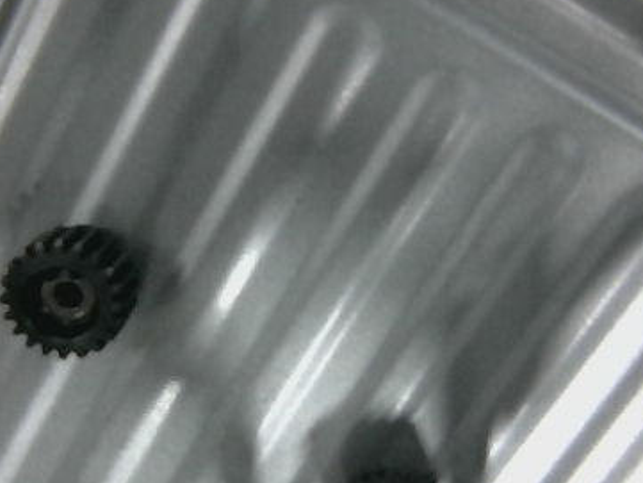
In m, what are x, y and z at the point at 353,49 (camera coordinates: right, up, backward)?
(0.005, 0.032, -0.139)

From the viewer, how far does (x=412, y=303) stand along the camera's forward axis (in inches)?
5.92

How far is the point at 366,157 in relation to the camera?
144mm

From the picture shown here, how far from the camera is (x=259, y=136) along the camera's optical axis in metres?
0.143

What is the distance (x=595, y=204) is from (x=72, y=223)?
92 mm

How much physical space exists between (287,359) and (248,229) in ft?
0.085

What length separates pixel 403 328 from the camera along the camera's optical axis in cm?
15.2

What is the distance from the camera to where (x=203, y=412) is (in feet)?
0.517

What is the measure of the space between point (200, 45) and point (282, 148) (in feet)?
0.073

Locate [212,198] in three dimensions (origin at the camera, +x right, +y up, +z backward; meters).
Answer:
(-0.019, 0.008, -0.146)

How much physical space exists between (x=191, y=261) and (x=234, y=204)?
0.044 feet

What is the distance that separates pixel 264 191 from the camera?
14.6 centimetres

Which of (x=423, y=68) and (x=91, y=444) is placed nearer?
(x=423, y=68)

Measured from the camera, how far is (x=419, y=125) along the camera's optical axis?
0.142 meters

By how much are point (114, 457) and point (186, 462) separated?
0.55 inches

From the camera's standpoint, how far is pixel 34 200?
0.147 metres

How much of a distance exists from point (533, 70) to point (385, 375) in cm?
6.0

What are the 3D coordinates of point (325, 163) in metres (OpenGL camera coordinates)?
(0.001, 0.014, -0.144)

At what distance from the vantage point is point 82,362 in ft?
0.510
